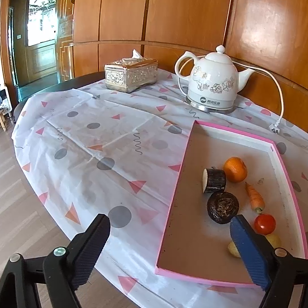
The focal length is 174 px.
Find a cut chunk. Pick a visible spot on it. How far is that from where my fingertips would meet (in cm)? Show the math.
Where the fingertips would meet: pixel (169, 212), depth ≈ 13.1 cm
Cut chunk: pixel (214, 180), depth ≈ 22.5 cm
Forward = object depth - fingertip depth = 22.5 - 13.1 = 9.4 cm
Right of the fingertips ≈ 5.9 cm
Down from the fingertips ≈ -1.8 cm
Total distance = sqrt(forward^2 + right^2 + down^2) = sqrt(9.4^2 + 5.9^2 + (-1.8)^2) = 11.2 cm
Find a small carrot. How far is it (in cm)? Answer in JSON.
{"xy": [255, 197], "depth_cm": 22.9}
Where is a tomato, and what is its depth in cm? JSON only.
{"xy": [264, 224], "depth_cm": 19.2}
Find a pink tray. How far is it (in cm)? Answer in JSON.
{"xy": [230, 132], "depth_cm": 35.2}
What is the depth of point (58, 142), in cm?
30.4
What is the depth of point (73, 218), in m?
0.22
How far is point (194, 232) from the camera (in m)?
0.20
